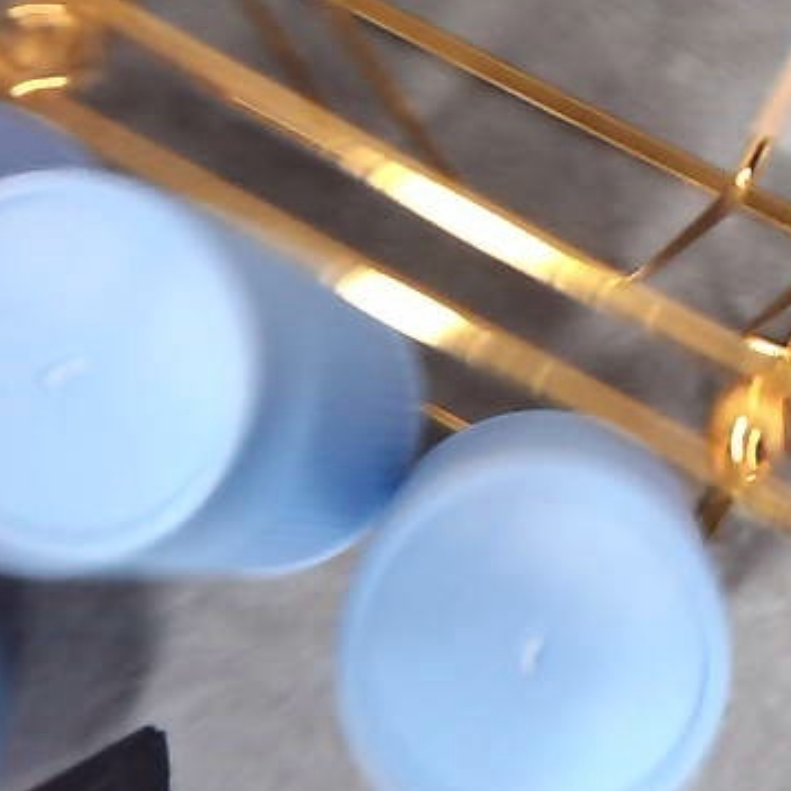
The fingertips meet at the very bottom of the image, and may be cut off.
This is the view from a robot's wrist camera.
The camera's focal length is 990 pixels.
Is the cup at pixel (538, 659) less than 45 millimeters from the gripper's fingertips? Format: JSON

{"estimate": true}

